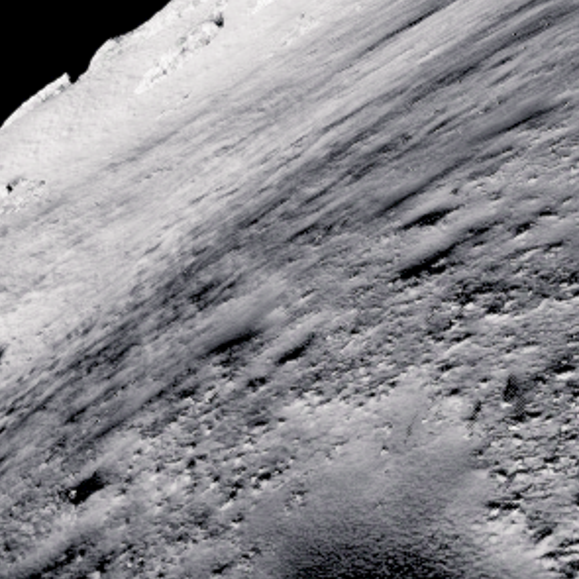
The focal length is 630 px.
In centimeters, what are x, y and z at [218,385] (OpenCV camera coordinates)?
(-66, 85, 600)

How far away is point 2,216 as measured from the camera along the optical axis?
201 ft

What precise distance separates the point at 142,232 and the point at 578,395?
29748 mm

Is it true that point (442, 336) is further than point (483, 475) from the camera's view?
Yes

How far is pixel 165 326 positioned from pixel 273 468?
6.40 m

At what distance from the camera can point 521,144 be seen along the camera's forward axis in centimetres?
652

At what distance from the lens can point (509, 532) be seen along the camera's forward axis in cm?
274

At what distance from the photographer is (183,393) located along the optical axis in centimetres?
642

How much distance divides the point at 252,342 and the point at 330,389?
1886mm

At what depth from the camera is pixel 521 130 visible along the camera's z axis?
22.5ft

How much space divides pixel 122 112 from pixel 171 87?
252 inches

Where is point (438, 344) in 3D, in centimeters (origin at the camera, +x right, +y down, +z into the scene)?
(98, 34, 423)

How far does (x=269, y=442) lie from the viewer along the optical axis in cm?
456

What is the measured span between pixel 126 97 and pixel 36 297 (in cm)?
4015

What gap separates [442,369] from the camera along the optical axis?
3962 mm

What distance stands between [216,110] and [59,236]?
1600 centimetres

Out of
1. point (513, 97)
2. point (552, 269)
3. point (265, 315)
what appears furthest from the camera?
point (513, 97)

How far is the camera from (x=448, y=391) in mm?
3746

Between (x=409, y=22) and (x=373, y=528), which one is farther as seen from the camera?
(x=409, y=22)

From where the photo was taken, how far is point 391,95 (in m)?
15.1

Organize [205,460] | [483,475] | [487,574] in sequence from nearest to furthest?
[487,574]
[483,475]
[205,460]

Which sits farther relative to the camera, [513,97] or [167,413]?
[513,97]

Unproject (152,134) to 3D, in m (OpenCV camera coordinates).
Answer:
(-13.12, -14.96, 58.25)
